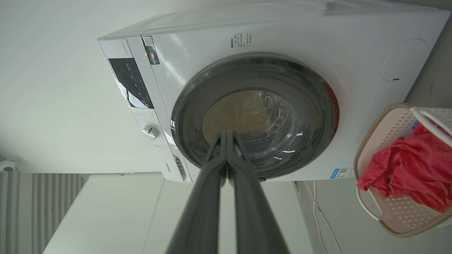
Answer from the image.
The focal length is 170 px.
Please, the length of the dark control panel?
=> About 14.8 centimetres.
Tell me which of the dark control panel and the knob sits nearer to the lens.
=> The dark control panel.
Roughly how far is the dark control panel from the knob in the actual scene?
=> About 16.4 centimetres.
